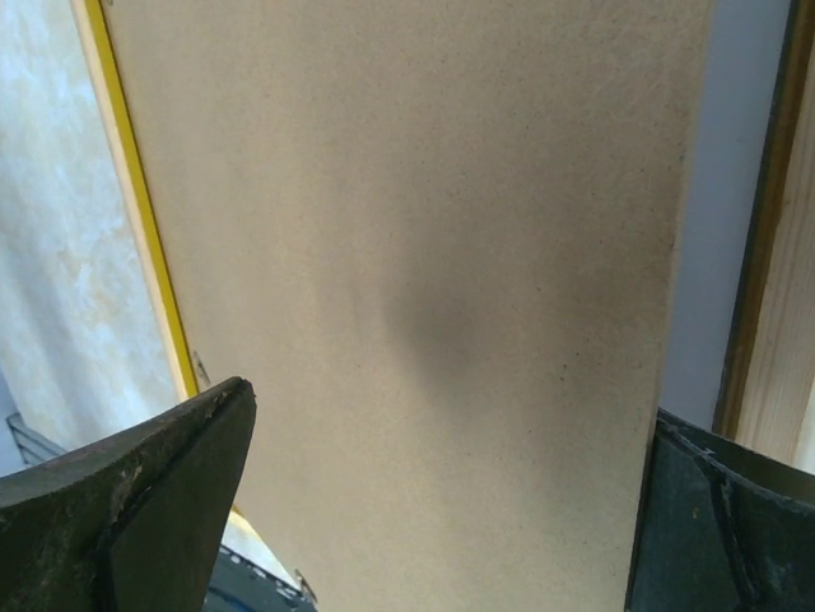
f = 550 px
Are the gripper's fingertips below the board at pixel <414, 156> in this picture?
Yes.
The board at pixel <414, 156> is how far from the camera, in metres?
0.135 metres.
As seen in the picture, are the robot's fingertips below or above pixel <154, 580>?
Above.
